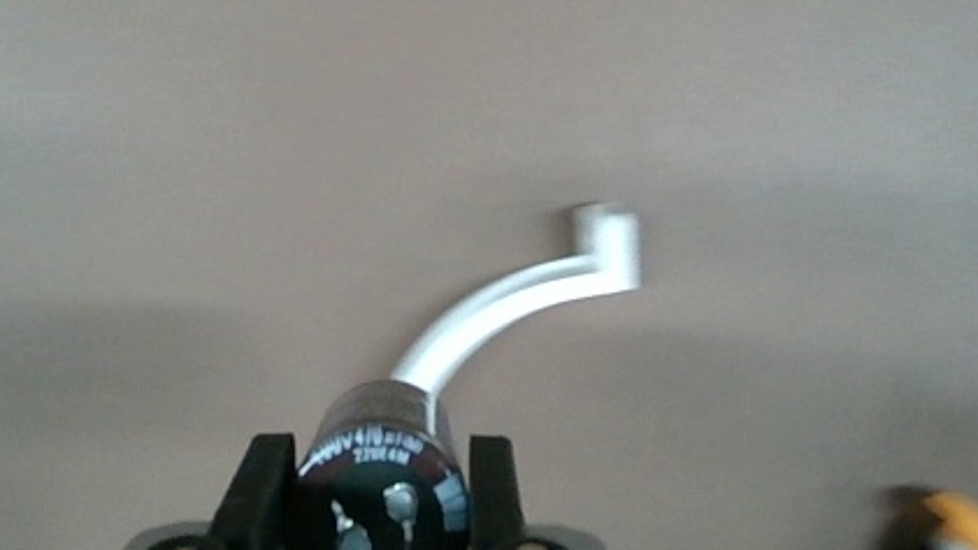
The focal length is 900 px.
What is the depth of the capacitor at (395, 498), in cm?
14.2
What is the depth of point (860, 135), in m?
0.32
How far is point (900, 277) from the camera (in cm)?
31.8
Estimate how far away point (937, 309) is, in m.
0.32
